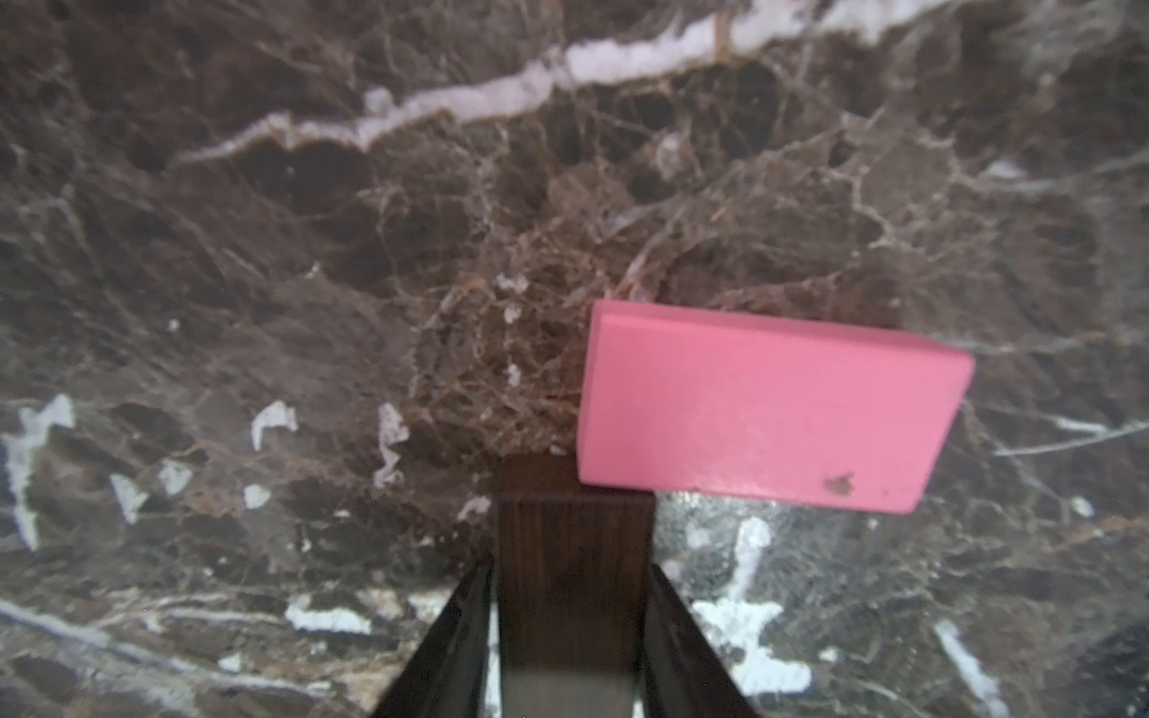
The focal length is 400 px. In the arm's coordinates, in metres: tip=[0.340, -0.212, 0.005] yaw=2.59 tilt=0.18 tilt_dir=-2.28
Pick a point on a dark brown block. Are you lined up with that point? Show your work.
Dark brown block: pixel (572, 532)
Where the gripper would land: (562, 584)
Gap right in the image ≈ 0.001 m
Gap up in the image ≈ 0.025 m
Image right, in the arm's axes = (cos(yaw), sin(yaw)) = (cos(2.59), sin(2.59)) = (-0.852, 0.524)
Image up, in the arm's axes = (-sin(yaw), cos(yaw)) = (-0.524, -0.852)
Move = gap right × image right + gap up × image up = 0.001 × (-0.852, 0.524) + 0.025 × (-0.524, -0.852) = (-0.014, -0.021) m
Target = tip + move = (0.340, -0.212) + (-0.014, -0.021) = (0.326, -0.233) m
Length of the move = √((-0.014)² + (-0.021)²) = 0.025 m
Lined up (within 0.02 m)? 0.025 ≥ 0.02, so no
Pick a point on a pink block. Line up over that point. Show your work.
Pink block: pixel (736, 405)
Where the gripper would land: (562, 584)
Gap right in the image ≈ 0.028 m
Gap up in the image ≈ 0.049 m
Image right, in the arm's axes = (cos(yaw), sin(yaw)) = (cos(2.59), sin(2.59)) = (-0.852, 0.524)
Image up, in the arm's axes = (-sin(yaw), cos(yaw)) = (-0.524, -0.852)
Move = gap right × image right + gap up × image up = 0.028 × (-0.852, 0.524) + 0.049 × (-0.524, -0.852) = (-0.050, -0.027) m
Target = tip + move = (0.340, -0.212) + (-0.050, -0.027) = (0.290, -0.239) m
Length of the move = √((-0.050)² + (-0.027)²) = 0.057 m
Already lined up (within 0.02 m)? 0.057 ≥ 0.02, so no
